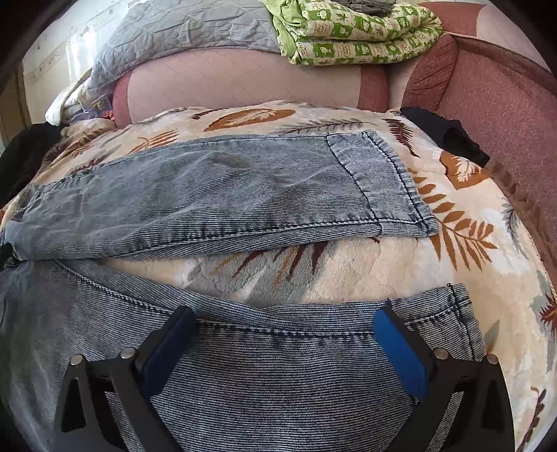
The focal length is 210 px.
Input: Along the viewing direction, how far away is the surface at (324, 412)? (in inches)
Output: It's roughly 2.9 inches from the lens.
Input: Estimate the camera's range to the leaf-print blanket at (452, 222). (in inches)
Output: It's roughly 6.6 inches from the lens.
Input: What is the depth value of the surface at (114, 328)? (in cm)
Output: Its depth is about 9.2 centimetres.
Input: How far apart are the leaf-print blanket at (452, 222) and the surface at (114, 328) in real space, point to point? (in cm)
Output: Around 29.5 centimetres.
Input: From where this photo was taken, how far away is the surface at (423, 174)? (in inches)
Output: Depth: 8.8 inches.
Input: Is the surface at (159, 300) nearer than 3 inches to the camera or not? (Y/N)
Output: N
